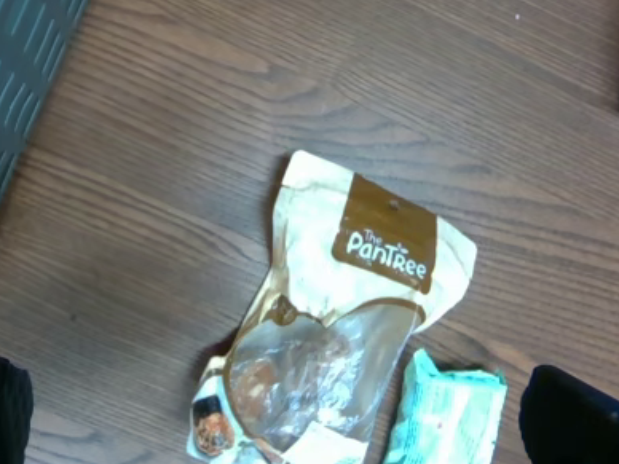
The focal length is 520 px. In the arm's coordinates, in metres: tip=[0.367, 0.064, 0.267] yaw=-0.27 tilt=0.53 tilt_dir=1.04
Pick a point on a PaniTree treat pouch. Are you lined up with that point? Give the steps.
PaniTree treat pouch: pixel (370, 270)
Spot straight below the gripper: (212, 273)
Error right in the picture: about 0.098 m
Error up in the picture: about 0.005 m
Picture right, in the arm's axes = (cos(yaw), sin(yaw)) = (cos(-0.27), sin(-0.27)) = (0.964, -0.267)
Picture up, in the arm's axes = (-sin(yaw), cos(yaw)) = (0.267, 0.964)
Move = error right * picture right + error up * picture up = 0.098 * (0.964, -0.267) + 0.005 * (0.267, 0.964) = (0.096, -0.021) m
New position = tip + move = (0.367, 0.064) + (0.096, -0.021) = (0.463, 0.043) m
Length of the move = sqrt(0.096^2 + (-0.021)^2) = 0.098 m
Lined up (within 0.02 m)? 0.098 >= 0.02, so no
